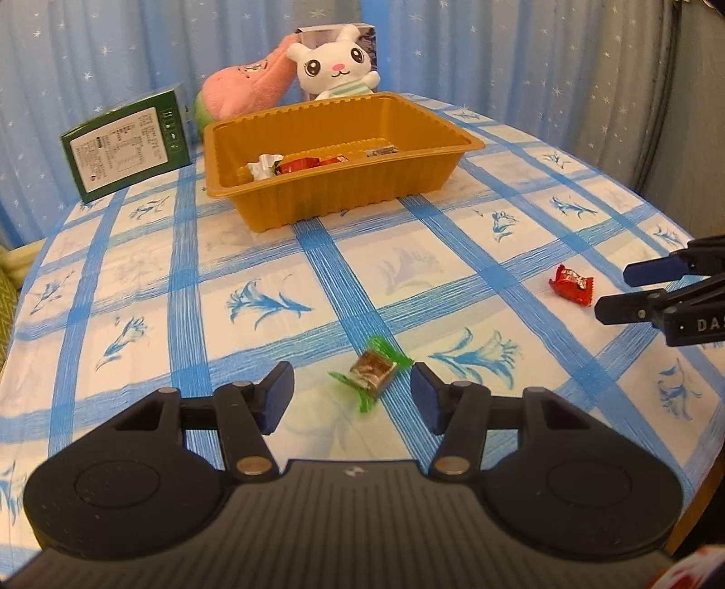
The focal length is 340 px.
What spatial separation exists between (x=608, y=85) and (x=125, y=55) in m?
1.49

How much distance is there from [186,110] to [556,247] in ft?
1.97

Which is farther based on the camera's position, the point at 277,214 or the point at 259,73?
the point at 259,73

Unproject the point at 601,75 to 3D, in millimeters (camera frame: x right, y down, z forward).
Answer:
(872, -742, 768)

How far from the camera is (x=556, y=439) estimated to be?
2.38 inches

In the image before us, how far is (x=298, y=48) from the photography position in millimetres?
467

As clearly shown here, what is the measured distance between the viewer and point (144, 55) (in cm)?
57.0

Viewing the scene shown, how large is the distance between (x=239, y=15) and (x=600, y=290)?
2.956 feet

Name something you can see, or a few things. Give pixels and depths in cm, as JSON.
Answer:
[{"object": "red candy", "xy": [572, 285], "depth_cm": 22.3}, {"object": "white plush rabbit", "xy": [337, 68], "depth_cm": 45.4}, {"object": "orange tray", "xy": [344, 194], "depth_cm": 31.2}, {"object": "green-wrapped candy", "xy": [372, 369], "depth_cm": 18.5}, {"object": "green box", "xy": [127, 145], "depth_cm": 39.7}, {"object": "pink plush", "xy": [239, 91], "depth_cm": 47.2}]

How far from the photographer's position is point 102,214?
0.37 metres

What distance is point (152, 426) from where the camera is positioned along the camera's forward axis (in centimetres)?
7.6

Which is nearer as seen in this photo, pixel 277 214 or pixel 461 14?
pixel 277 214

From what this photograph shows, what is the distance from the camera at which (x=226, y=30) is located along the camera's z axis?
604 millimetres

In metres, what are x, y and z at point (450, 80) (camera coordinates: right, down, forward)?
(0.259, -0.551, 0.757)

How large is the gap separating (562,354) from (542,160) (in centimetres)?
36.9

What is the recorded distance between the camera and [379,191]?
328 millimetres

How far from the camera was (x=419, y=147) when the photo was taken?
399 mm

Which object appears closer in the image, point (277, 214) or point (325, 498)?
point (325, 498)
